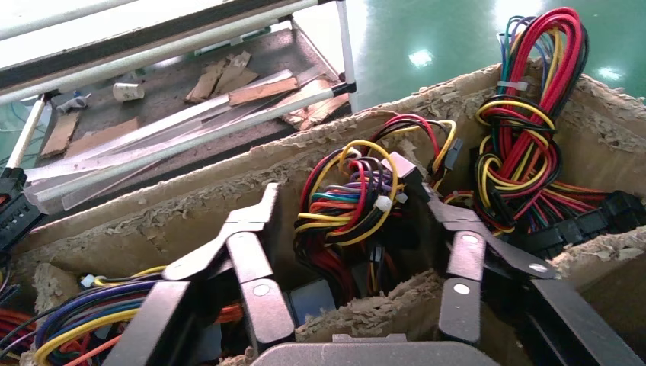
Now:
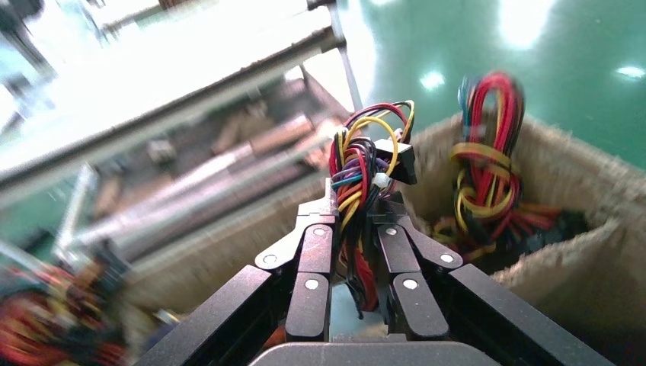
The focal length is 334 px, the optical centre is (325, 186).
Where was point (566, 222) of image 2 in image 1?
[617, 207]
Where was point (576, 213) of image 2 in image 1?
[632, 198]
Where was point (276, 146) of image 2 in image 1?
[256, 100]
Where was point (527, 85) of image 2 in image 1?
hidden
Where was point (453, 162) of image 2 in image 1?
[480, 122]
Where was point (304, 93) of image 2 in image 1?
[291, 47]
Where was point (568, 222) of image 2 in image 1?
[621, 208]
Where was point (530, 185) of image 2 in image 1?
[569, 160]
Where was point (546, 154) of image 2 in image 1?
[603, 123]
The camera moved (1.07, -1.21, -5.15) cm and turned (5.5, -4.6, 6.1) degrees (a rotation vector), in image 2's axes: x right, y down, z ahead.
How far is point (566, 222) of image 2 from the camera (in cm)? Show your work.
In image 1: (617, 207)
Lens distortion: small
Without the rotation = (617, 207) rotated by (-5.5, 4.6, -6.1) degrees = (673, 207)
Shift in x = 673 - 566 = 107 px
Pixels from centre = 673 - 325 = 348 px
Depth = (focal length × move right - pixels from centre × move ahead) / shift = (334 × 1.07 - 348 × (-5.15)) / 107 = (357.38 - (-1792.2)) / 107 = 2149.58 / 107 = 20.1 cm
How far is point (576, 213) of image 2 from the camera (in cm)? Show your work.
In image 1: (632, 198)
Lens distortion: small
Without the rotation = (632, 198) rotated by (-5.5, 4.6, -6.1) degrees = (688, 195)
Shift in x = 688 - 576 = 112 px
Pixels from centre = 688 - 325 = 363 px
Depth = (focal length × move right - pixels from centre × move ahead) / shift = (334 × 1.07 - 363 × (-5.15)) / 112 = (357.38 - (-1869.45)) / 112 = 2226.83 / 112 = 19.9 cm
